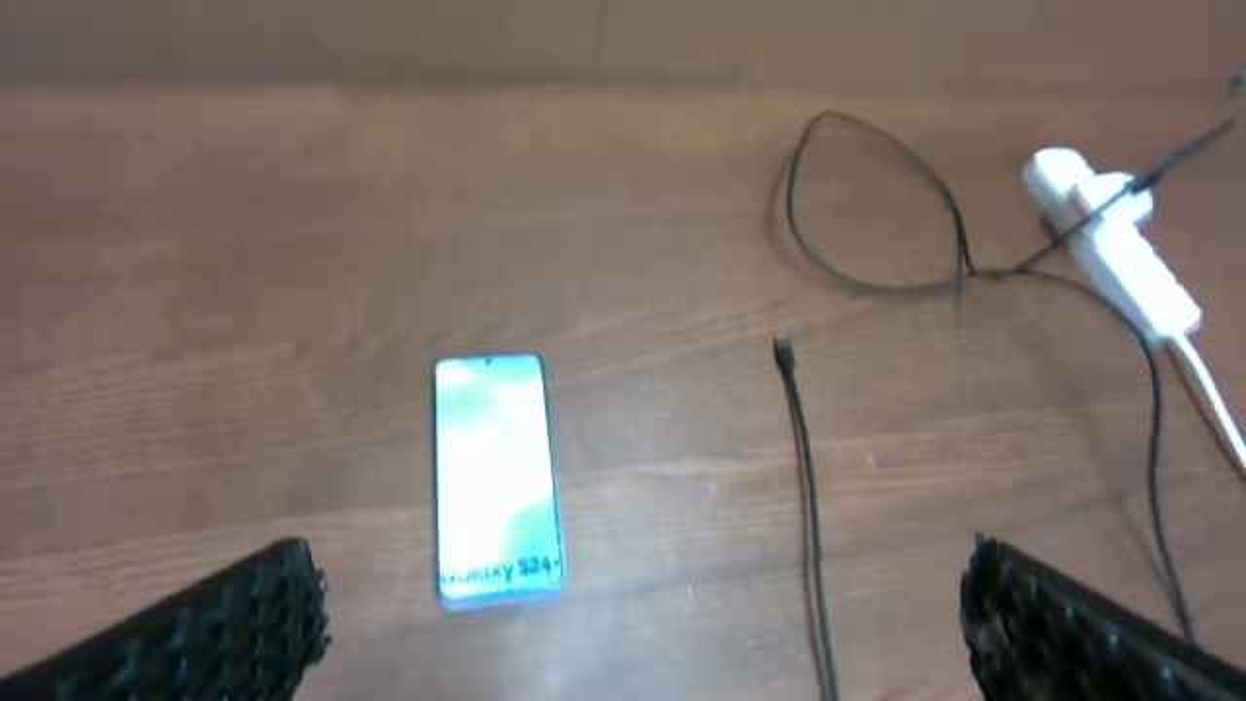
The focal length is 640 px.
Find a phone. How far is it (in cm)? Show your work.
Location: (499, 518)
Edges: (484, 357), (503, 602)
Size in the image = √((503 − 484)² + (602 − 357)²) = 246 px
True size ≈ 16.0 cm
Depth = focal length × true size / size in the image = 640 × 16.0 / 246 = 41.6 cm
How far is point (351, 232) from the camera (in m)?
0.478
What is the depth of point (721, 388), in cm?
47.0
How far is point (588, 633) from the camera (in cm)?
37.9
